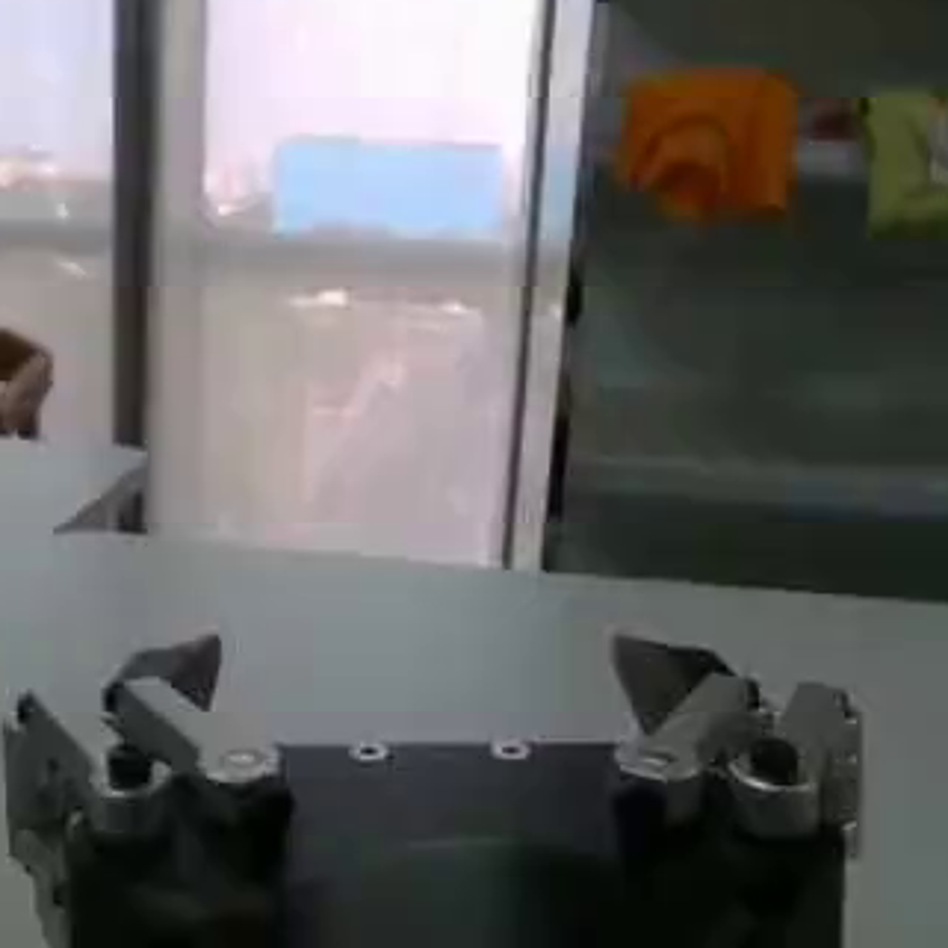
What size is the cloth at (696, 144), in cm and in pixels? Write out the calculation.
True size ≈ 17.8 cm
Edges: (621, 144), (792, 144)
Size in pixels = 792 − 621 = 171 px
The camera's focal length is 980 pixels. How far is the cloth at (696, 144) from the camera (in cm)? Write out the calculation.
Distance from the camera = focal length × true size / size in pixels = 980 × 17.8 / 171 = 102.0 cm
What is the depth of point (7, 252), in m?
1.804
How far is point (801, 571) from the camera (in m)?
1.464
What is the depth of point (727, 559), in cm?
147.1
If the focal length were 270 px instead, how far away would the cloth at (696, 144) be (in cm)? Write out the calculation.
Distance from the camera = focal length × true size / size in pixels = 270 × 17.8 / 171 = 28.1 cm
